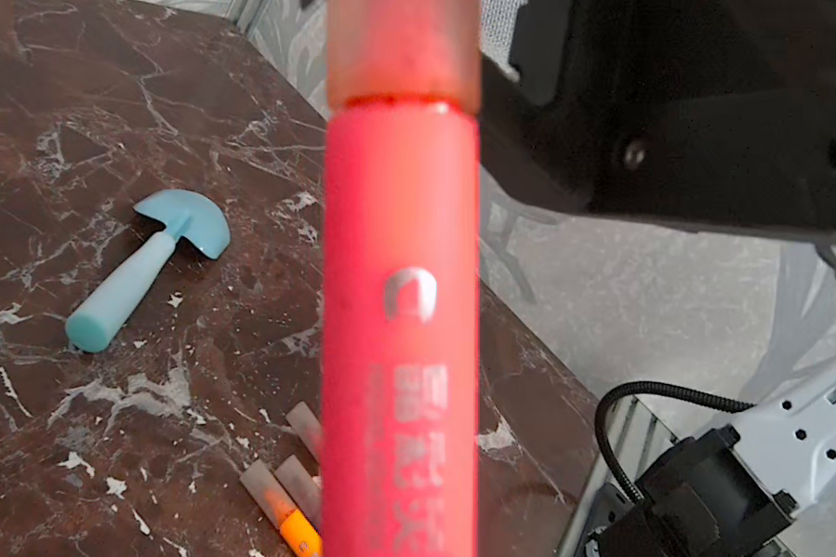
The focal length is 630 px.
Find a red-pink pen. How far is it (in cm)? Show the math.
Location: (433, 48)
Endpoints: (324, 259), (477, 261)
Size in pixels = √((477 − 324)² + (261 − 259)²) = 153 px
Real size ≈ 1.4 cm
Distance from the camera = focal length × real size ÷ size in pixels = 630 × 1.4 ÷ 153 = 5.8 cm
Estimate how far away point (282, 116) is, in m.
0.76
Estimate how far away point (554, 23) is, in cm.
11.8
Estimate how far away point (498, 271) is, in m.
0.83
